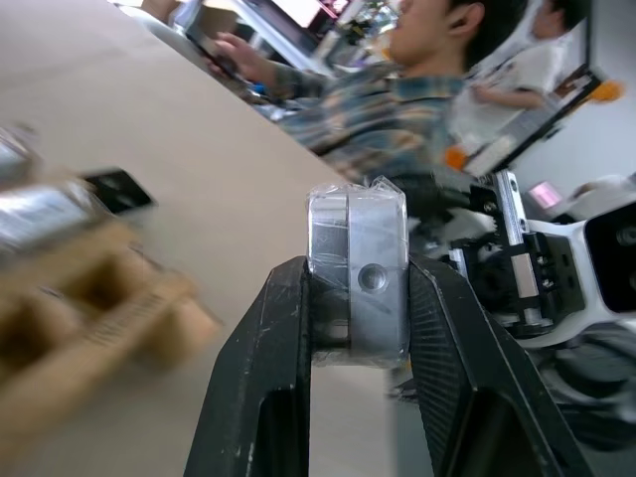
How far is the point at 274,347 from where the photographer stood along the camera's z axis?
0.064 m

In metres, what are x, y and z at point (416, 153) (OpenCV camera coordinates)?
(0.182, -0.172, 0.764)

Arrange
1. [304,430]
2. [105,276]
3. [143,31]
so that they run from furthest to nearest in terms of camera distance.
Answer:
[143,31] > [105,276] > [304,430]

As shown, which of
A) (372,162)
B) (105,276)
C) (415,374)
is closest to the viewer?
(415,374)

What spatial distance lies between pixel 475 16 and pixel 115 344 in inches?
35.74

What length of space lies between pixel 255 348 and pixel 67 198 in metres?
0.190

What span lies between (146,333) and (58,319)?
1.56 inches

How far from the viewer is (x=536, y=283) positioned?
0.177 meters

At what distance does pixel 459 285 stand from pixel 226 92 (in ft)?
1.739

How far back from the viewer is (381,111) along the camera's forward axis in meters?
0.837

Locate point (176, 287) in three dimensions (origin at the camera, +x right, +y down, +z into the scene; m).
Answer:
(-0.082, 0.026, 0.218)

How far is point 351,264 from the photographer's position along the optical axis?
91 mm

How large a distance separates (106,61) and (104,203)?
0.729 feet

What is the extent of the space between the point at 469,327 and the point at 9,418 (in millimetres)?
160

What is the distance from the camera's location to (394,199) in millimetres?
95

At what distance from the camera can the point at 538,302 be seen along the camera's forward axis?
0.575ft

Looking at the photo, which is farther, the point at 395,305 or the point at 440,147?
the point at 440,147

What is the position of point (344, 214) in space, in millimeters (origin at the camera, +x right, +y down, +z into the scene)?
(5, -7, 93)

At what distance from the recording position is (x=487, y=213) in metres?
0.197

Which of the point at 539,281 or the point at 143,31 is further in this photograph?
the point at 143,31

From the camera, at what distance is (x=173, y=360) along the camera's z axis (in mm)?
217

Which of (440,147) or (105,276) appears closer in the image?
(105,276)

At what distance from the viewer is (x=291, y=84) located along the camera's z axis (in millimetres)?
1050
